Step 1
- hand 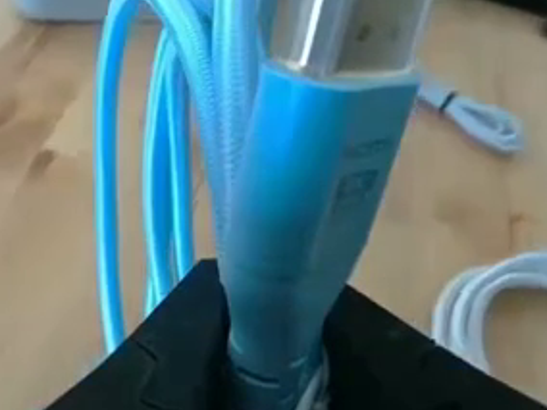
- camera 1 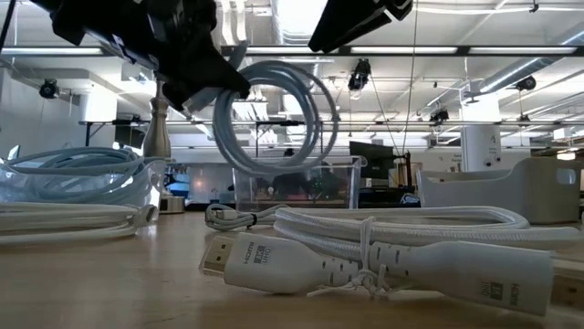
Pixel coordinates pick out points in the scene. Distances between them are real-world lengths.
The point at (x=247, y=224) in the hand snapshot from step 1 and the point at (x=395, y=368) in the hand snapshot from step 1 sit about 2 cm from each other.
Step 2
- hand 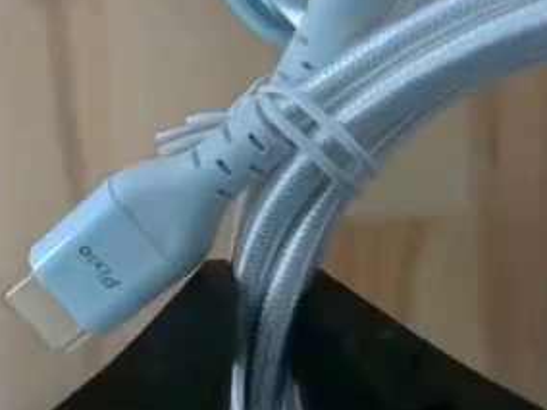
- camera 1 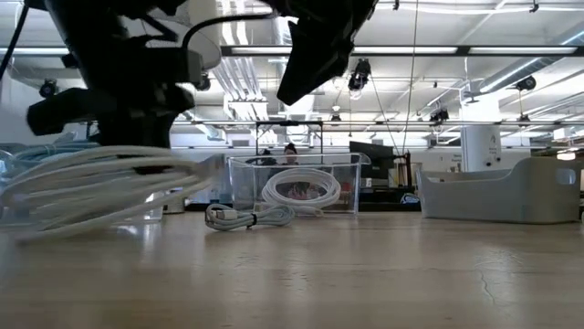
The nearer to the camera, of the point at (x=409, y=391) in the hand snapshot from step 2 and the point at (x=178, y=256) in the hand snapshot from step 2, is the point at (x=409, y=391) in the hand snapshot from step 2.
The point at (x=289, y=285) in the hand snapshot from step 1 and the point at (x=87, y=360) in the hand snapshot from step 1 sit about 20 cm from each other.
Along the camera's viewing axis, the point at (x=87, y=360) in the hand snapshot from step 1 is 25 cm out.
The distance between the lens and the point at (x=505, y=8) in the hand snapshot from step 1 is 56 cm.
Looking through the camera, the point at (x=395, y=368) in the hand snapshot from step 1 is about 7 cm away.
